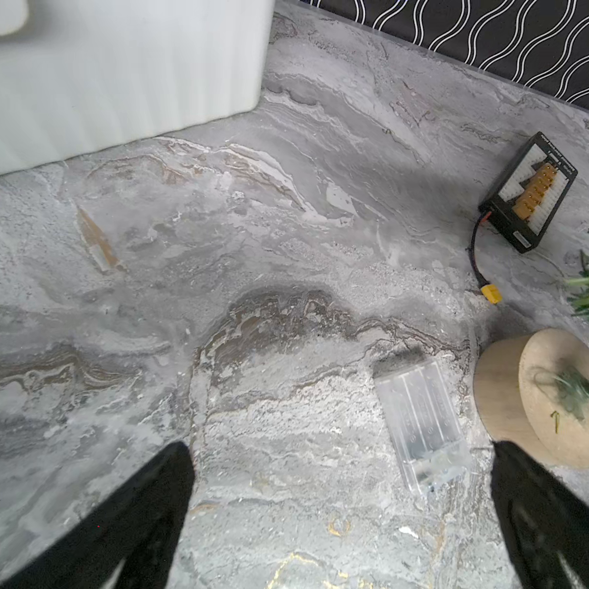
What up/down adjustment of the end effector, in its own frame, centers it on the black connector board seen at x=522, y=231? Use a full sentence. For the arm to point straight at the black connector board seen at x=522, y=231, its up/down shift in the gripper frame is 1.0 in down.
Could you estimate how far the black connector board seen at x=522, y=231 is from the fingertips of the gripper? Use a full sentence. The gap from the gripper tips to the black connector board seen at x=522, y=231 is around 12.5 in.
